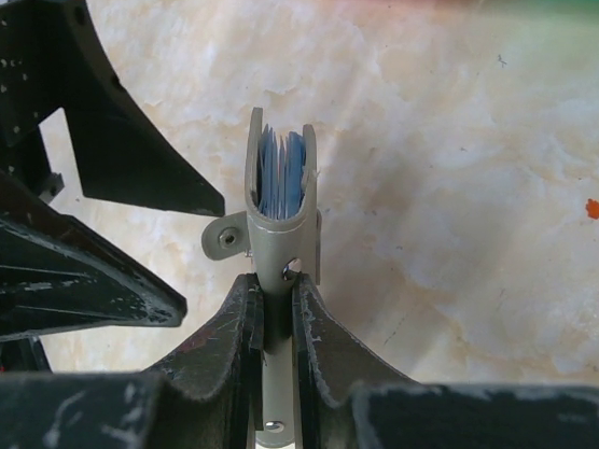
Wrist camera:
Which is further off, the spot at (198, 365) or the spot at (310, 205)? the spot at (310, 205)
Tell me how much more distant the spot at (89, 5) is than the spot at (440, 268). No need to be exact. around 0.32m
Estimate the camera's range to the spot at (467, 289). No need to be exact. around 0.19m
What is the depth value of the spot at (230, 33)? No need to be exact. around 0.33m
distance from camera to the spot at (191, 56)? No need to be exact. around 0.36m
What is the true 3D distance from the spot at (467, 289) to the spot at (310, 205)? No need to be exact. around 0.10m
